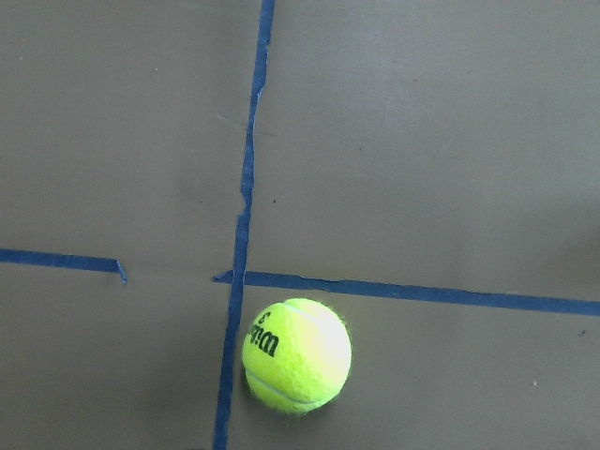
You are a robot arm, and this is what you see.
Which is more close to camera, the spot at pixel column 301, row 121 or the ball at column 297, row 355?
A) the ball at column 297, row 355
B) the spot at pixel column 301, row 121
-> A) the ball at column 297, row 355
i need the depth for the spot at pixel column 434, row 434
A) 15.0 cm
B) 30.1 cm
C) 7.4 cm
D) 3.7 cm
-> B) 30.1 cm
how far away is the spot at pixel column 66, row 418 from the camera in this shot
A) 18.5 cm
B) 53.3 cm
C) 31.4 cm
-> C) 31.4 cm
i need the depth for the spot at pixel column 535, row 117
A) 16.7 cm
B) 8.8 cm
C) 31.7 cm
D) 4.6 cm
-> C) 31.7 cm
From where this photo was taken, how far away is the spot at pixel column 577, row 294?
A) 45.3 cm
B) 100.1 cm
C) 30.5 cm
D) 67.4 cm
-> C) 30.5 cm
